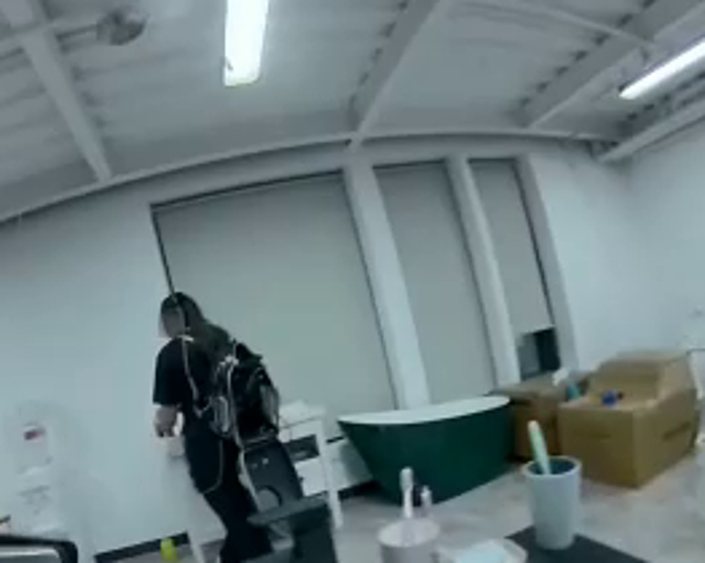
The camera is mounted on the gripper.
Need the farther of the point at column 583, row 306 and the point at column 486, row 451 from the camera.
The point at column 583, row 306, by depth.
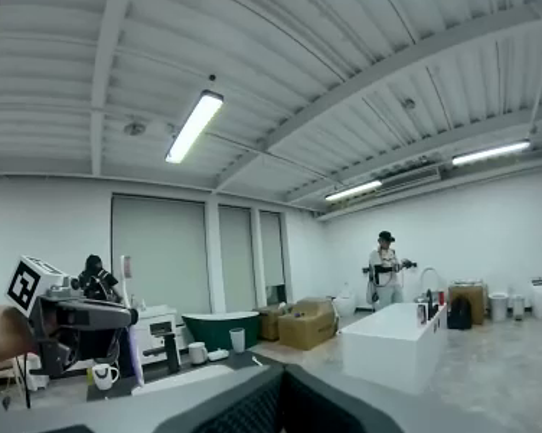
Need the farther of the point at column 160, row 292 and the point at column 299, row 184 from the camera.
The point at column 299, row 184, by depth.
